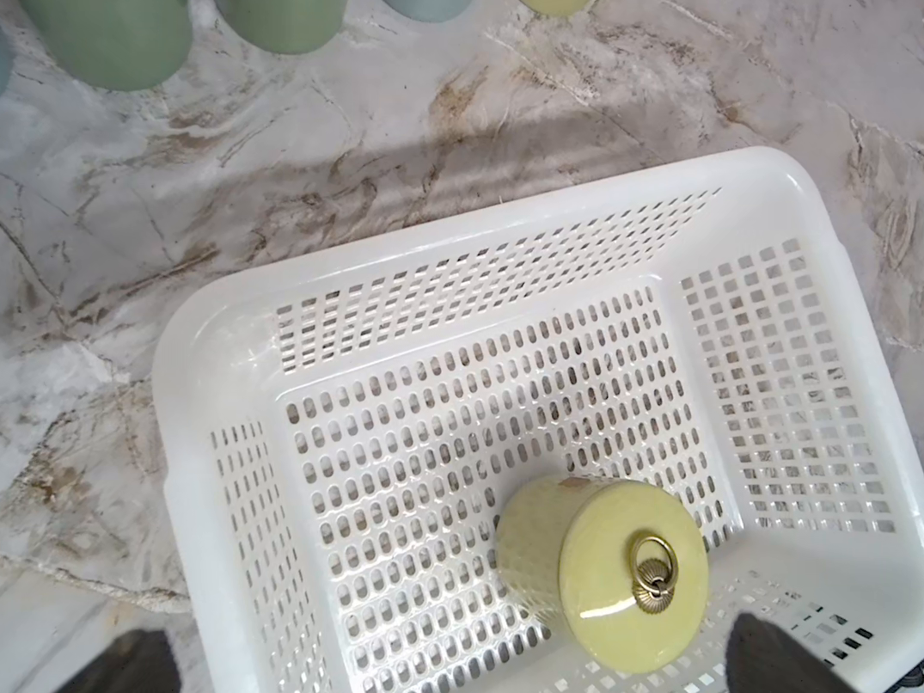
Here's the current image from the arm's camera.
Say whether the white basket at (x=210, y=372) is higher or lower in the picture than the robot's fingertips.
higher
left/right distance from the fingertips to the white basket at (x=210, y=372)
0.093 m to the left
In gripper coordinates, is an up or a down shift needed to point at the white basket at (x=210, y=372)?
down
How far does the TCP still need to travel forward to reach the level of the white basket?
0.129 m
